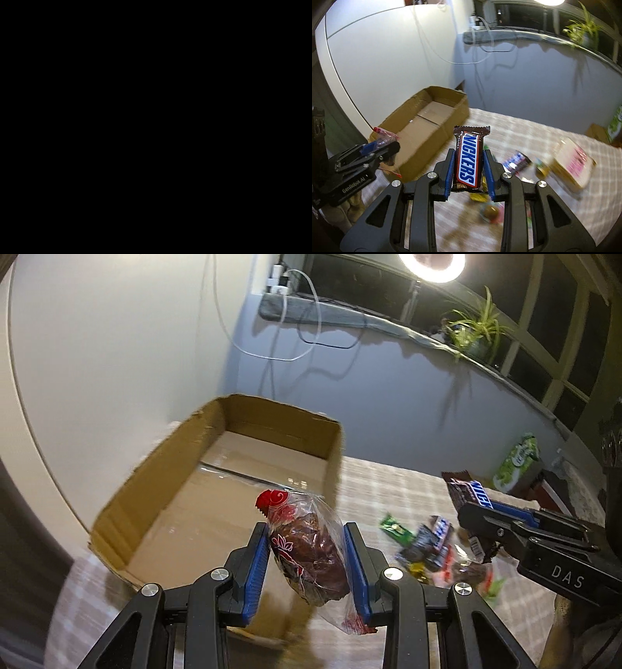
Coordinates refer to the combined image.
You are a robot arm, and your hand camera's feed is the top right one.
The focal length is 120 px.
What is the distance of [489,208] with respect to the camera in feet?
0.504

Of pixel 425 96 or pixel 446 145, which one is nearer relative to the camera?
pixel 446 145

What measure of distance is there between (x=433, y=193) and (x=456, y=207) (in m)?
0.151

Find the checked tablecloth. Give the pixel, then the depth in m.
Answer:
[525, 132], 0.265 m

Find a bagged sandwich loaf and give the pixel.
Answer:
(571, 163)

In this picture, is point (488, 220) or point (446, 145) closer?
point (488, 220)

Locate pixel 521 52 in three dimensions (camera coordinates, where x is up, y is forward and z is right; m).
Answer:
(0.358, 0.490, 0.276)

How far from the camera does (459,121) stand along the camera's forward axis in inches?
11.47

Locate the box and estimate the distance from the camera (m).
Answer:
[428, 124], 0.325 m

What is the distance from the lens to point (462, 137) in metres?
0.119

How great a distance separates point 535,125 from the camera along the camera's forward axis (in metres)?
0.274

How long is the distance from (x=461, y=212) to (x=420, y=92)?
0.348 m

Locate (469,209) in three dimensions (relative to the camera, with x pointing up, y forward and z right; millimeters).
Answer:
(-152, 168, 4)

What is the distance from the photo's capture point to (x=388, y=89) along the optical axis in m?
0.337

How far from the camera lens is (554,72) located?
0.463 m

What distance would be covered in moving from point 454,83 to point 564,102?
686 millimetres

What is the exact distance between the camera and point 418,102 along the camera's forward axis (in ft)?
1.183

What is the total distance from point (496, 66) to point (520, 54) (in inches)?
6.48

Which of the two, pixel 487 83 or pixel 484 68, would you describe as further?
pixel 487 83

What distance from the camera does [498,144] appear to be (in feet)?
0.834
